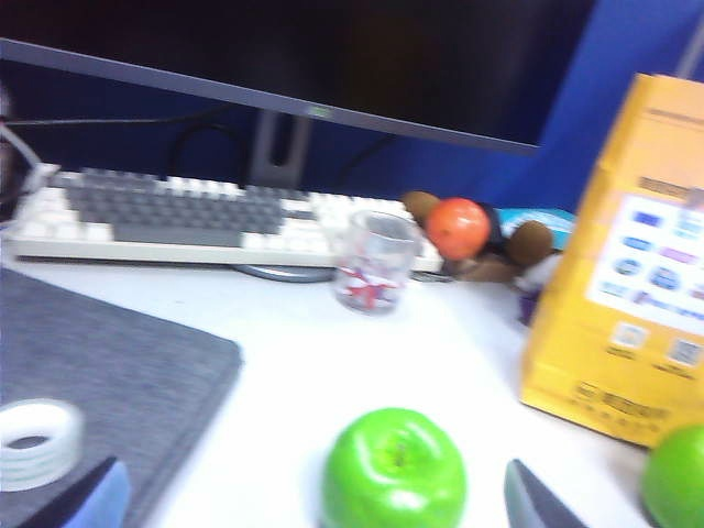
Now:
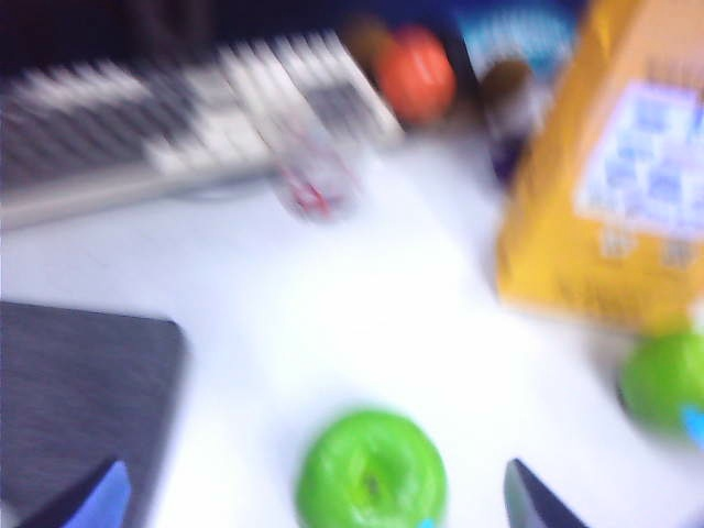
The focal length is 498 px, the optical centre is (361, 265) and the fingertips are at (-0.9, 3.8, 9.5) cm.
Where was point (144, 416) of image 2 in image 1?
[196, 392]
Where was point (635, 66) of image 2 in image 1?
[631, 177]
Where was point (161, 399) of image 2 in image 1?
[212, 385]
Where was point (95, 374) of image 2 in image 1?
[164, 356]
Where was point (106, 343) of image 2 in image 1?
[178, 338]
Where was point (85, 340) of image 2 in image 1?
[161, 332]
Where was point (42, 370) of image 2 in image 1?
[121, 344]
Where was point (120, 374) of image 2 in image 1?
[184, 360]
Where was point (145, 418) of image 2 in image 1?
[196, 394]
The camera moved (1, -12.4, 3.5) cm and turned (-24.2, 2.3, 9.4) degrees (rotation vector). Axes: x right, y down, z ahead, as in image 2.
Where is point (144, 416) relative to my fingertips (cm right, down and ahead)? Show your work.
Same point in image 1: (196, 392)
Lens distortion: small
Corrected for the turn = (196, 392) rotated by (24.2, -2.3, -9.4) degrees = (184, 206)
Shift in y = 206 − 416 = -210 px
Pixels from centre = 206 − 265 = -59 px
Depth = (focal length × move down − pixels from centre × move ahead) / shift = (498 × (-12.4) − (-59) × 3.5) / (-210) = (-6175.2 − (-206.5)) / (-210) = -5968.7 / (-210) = 28.4 cm
Right of the camera = (x − centre x) × depth / focal length = (144 − 361) × 28.4 / 498 = -12.4 cm
Down from the camera = (y − centre y) × depth / focal length = (416 − 265) × 28.4 / 498 = 8.6 cm
From the fingertips = (right, down, depth) − fingertips = (-12.4, 8.6, 28.4) − (-0.9, 3.8, 9.5) = (-11.5, 4.8, 18.9) cm
If I closed now, would that point be between the fingertips? no
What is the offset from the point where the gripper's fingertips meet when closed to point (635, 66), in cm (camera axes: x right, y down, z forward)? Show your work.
Same point in image 1: (631, 177)
Lens distortion: small
Corrected for the turn = (631, 177) rotated by (24.2, -2.3, -9.4) degrees = (619, -122)
Shift in y = -122 − 66 = -188 px
Pixels from centre = -122 − 265 = -387 px
Depth = (focal length × move down − pixels from centre × move ahead) / shift = (498 × (-12.4) − (-387) × 3.5) / (-188) = (-6175.2 − (-1354.5)) / (-188) = -4820.7 / (-188) = 25.6 cm
Right of the camera ≈ 13.9 cm
Down from the camera ≈ -10.2 cm
From the fingertips = (right, down, depth) − fingertips = (13.9, -10.2, 25.6) − (-0.9, 3.8, 9.5) = (14.8, -14.0, 16.1) cm
If I closed now, would that point be between the fingertips? no
